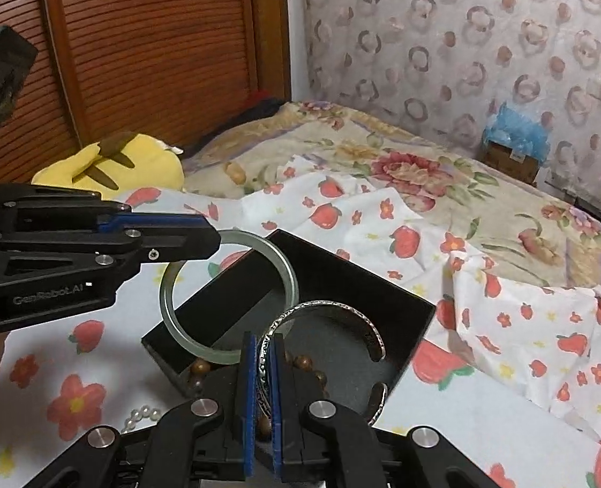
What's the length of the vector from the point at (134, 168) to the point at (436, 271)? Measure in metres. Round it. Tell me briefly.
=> The point at (436, 271) lies at a distance from the point at (134, 168) of about 0.66 metres.
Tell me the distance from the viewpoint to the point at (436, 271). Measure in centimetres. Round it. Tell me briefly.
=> From the lens, the point at (436, 271) is about 63 centimetres away.
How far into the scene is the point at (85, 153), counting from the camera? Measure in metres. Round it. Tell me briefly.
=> The depth of the point at (85, 153) is 0.57 metres.
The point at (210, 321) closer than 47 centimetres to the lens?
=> Yes.
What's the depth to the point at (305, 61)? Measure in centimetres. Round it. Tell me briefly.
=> The point at (305, 61) sits 202 centimetres from the camera.
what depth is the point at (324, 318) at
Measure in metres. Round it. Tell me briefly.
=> The point at (324, 318) is at a depth of 0.25 metres.
